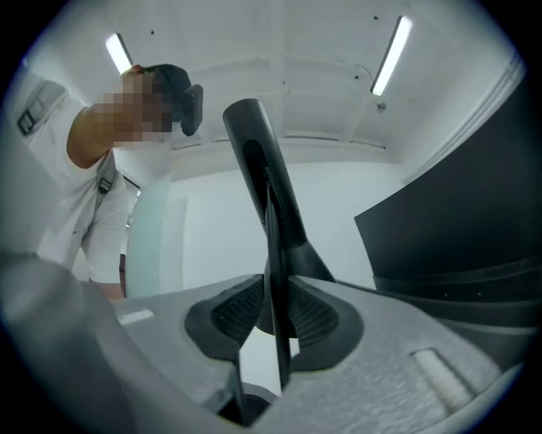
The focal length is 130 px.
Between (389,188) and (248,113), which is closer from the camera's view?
(248,113)

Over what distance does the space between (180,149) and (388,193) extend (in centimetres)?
439.6

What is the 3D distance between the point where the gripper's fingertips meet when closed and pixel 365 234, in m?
0.431

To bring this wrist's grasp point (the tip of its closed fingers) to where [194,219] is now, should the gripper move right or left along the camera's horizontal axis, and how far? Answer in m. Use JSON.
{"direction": "left", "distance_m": 1.141}

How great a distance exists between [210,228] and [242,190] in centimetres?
70.6

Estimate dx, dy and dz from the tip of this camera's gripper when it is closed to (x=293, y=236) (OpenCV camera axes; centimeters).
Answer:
(2.7, -3.1, 2.1)

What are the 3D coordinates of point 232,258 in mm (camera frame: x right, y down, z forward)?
(-508, 542, 1517)

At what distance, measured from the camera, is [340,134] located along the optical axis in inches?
94.75

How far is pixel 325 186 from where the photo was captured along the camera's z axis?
1.819m

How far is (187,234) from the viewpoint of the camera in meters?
1.623

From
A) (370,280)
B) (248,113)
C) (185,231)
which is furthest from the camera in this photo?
(185,231)

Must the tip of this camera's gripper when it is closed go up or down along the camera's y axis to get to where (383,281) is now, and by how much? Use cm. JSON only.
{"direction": "down", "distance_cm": 16.5}

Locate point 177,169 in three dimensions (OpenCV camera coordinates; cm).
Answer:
(-209.2, -100.0, 233.7)

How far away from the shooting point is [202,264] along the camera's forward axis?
1485 mm

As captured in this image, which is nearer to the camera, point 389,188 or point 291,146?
point 389,188

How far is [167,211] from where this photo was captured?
1.754 meters

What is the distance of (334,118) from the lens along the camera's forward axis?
209.6 cm

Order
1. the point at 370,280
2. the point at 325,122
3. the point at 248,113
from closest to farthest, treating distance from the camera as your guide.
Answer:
the point at 248,113 → the point at 370,280 → the point at 325,122

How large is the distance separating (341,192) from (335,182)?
0.188 m

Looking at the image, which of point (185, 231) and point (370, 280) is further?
point (185, 231)

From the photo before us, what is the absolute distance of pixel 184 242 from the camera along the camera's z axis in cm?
158.6

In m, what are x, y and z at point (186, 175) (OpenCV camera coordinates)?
(-1.759, -0.793, 2.267)

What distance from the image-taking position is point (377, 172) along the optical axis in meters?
1.918

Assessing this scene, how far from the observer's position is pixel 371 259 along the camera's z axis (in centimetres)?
36.9

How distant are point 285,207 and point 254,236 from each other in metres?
1.527

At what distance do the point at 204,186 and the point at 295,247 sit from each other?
6.999ft

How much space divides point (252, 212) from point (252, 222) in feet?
0.466
